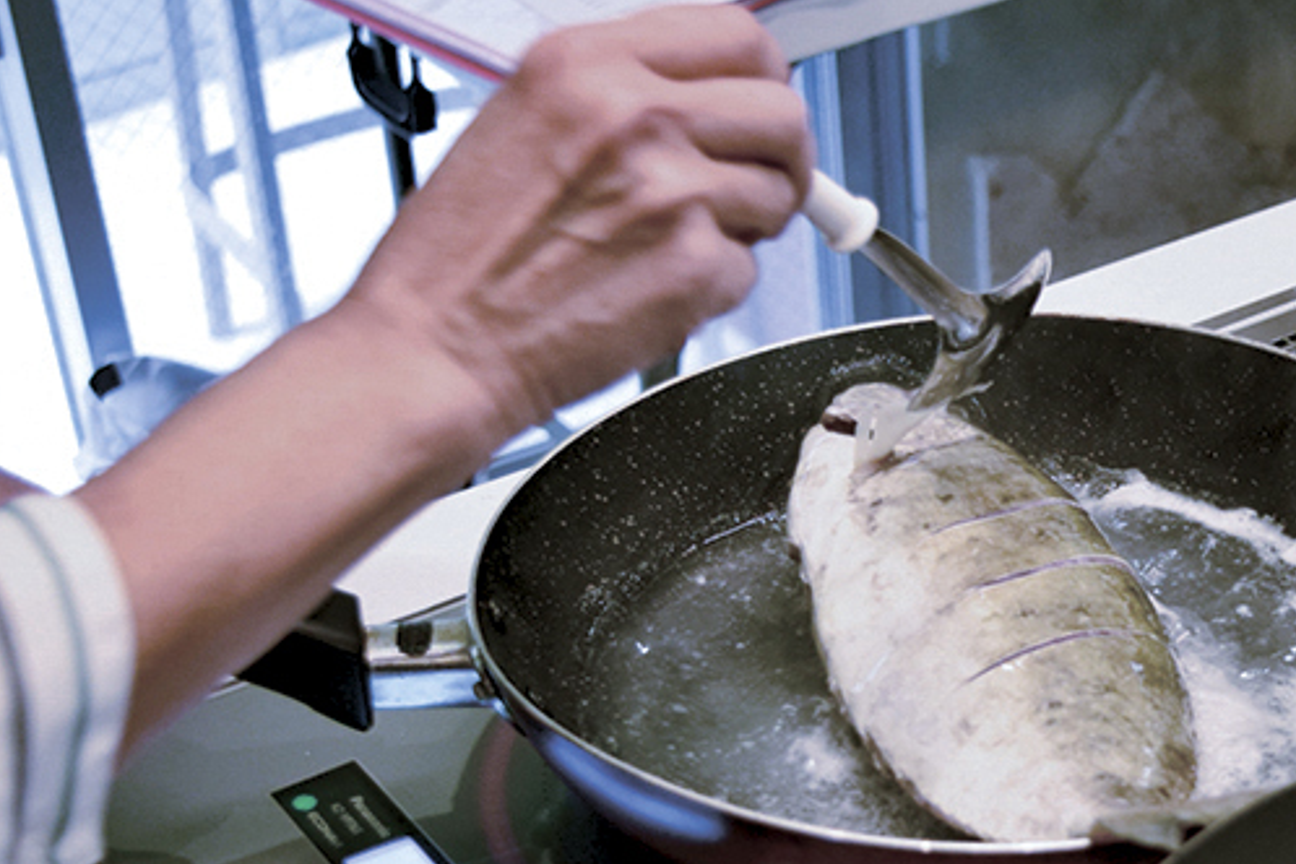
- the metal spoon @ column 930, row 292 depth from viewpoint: 71.1 cm
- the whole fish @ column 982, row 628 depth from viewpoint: 69.8 cm
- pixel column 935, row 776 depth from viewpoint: 66.8 cm
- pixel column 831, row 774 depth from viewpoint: 68.9 cm
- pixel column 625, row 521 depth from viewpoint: 75.8 cm
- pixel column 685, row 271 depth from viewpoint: 60.5 cm
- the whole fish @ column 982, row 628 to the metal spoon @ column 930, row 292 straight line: 9.7 cm
